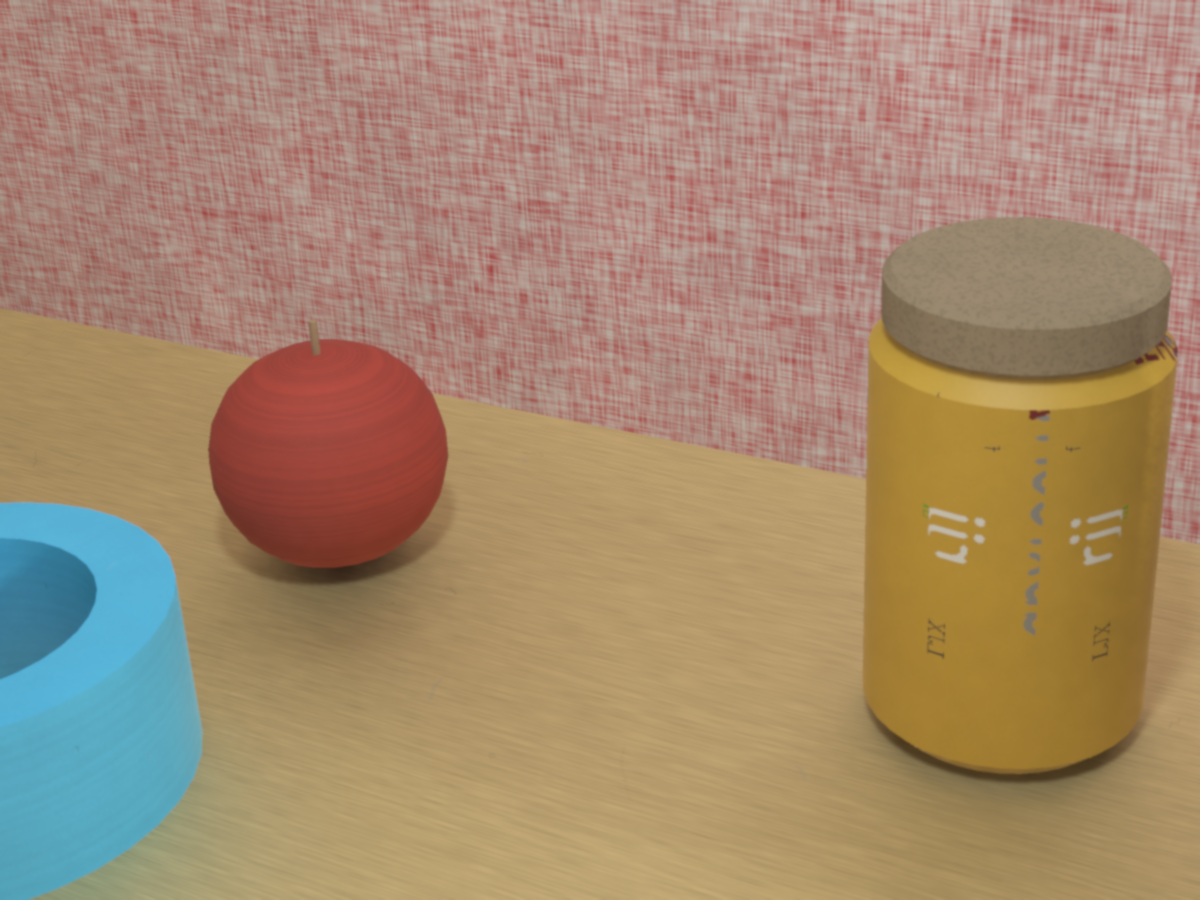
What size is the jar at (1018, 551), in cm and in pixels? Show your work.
Actual size ≈ 13.5 cm
Opposite edges: (1015, 773), (1025, 217)
Apparent size = √((1025 - 1015)² + (773 - 217)²) = 556 px
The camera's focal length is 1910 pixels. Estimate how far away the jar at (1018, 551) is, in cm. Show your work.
Depth = focal length × actual size / apparent size = 1910 × 13.5 / 556 = 46.4 cm
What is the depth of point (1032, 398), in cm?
42.2
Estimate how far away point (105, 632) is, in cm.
46.2
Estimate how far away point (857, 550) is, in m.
0.573
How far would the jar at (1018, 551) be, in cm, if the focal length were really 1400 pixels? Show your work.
Depth = focal length × actual size / apparent size = 1400 × 13.5 / 556 = 34.0 cm
